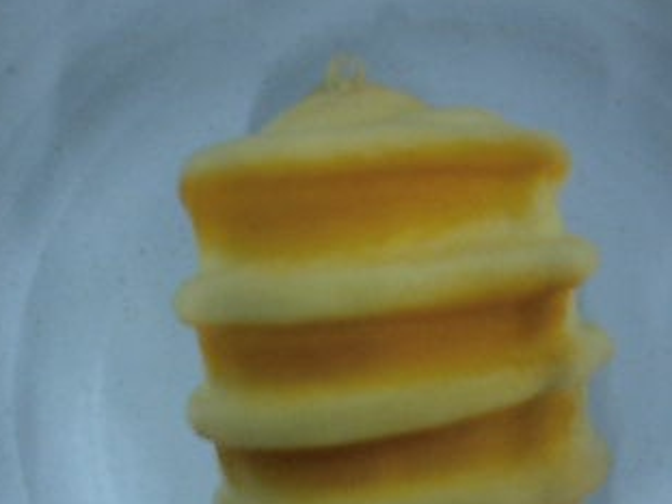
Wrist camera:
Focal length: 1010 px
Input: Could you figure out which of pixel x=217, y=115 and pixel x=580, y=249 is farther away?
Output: pixel x=217, y=115
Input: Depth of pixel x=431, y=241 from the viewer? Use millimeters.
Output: around 138 mm
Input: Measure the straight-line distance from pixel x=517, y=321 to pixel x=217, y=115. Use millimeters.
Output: around 69 mm
